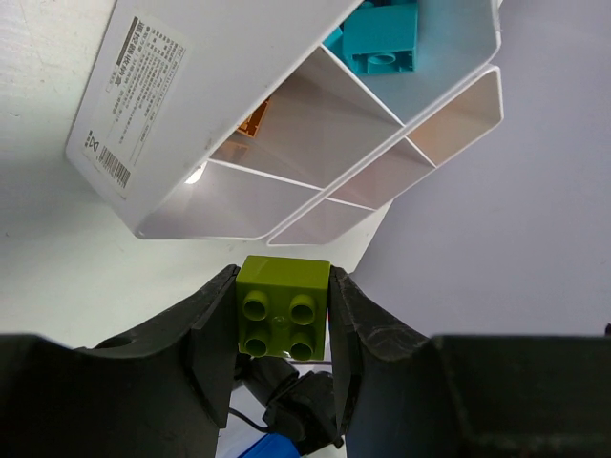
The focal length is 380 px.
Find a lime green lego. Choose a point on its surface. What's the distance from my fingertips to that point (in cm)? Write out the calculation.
Where the fingertips would meet: pixel (284, 274), depth ~ 14.9 cm
Lime green lego: pixel (281, 291), depth ~ 12.4 cm
Forward = object depth - fingertip depth = 12.4 - 14.9 = -2.5 cm
Right of the fingertips ~ 0.0 cm
Down from the fingertips ~ 0.3 cm
Total distance = sqrt(forward**2 + right**2 + down**2) = sqrt((-2.5)**2 + 0.0**2 + 0.3**2) = 2.5 cm
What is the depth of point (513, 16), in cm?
53.9
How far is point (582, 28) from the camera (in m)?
0.499
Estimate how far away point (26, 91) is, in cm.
16.0
